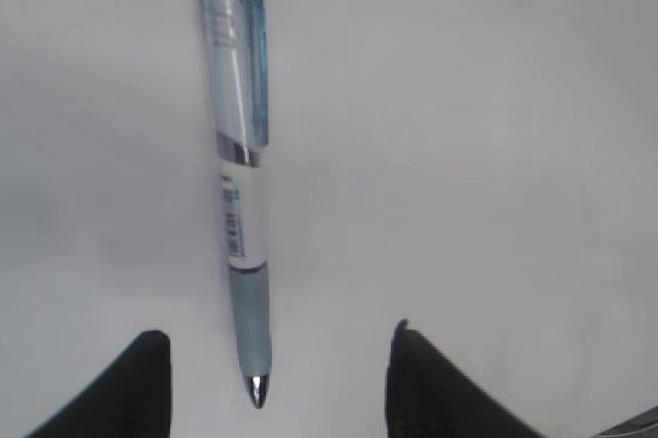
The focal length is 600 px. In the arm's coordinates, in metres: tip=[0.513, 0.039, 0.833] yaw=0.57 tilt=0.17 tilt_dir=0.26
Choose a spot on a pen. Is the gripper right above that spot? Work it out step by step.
Pen: at (230, 0)
Spot straight below the gripper: (246, 245)
Gap right in the image ≈ -0.004 m
Gap up in the image ≈ 0.067 m
Image right, in the arm's axes = (cos(yaw), sin(yaw)) = (cos(0.57), sin(0.57)) = (0.842, 0.540)
Image up, in the arm's axes = (-sin(yaw), cos(yaw)) = (-0.540, 0.842)
Move = gap right × image right + gap up × image up = -0.004 × (0.842, 0.540) + 0.067 × (-0.540, 0.842) = (-0.040, 0.054) m
Goal = tip + move = (0.513, 0.039) + (-0.040, 0.054) = (0.473, 0.093) m
Distance to move = √((-0.040)² + 0.054²) = 0.067 m
Lined up (within 0.02 m)? 0.067 ≥ 0.02, so no
